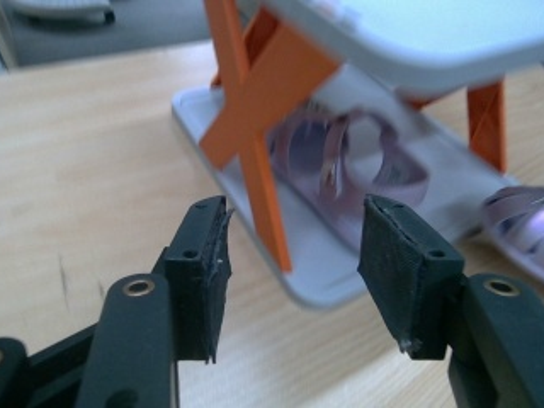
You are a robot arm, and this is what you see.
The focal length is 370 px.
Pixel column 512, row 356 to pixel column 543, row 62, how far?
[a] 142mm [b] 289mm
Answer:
a
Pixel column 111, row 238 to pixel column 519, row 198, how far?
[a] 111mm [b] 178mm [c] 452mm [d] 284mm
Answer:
d
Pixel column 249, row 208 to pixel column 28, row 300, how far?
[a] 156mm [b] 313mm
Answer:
a
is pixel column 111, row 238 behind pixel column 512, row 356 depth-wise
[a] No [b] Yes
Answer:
b
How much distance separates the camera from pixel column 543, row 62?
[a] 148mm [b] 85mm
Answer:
a
